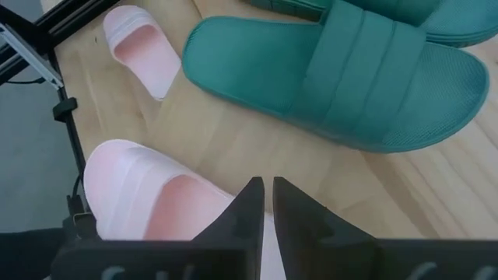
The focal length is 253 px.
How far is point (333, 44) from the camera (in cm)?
18.7
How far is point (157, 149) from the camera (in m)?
0.28
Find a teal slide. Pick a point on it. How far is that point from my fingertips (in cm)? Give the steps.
Where the fingertips would meet: at (270, 184), depth ~ 10.9 cm
Teal slide: at (350, 71), depth ~ 18.3 cm
Forward = object depth - fingertip depth = 18.3 - 10.9 = 7.4 cm
Right of the fingertips ~ 6.5 cm
Down from the fingertips ~ -7.0 cm
Total distance = sqrt(forward**2 + right**2 + down**2) = sqrt(7.4**2 + 6.5**2 + (-7.0)**2) = 12.1 cm
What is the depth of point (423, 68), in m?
0.18
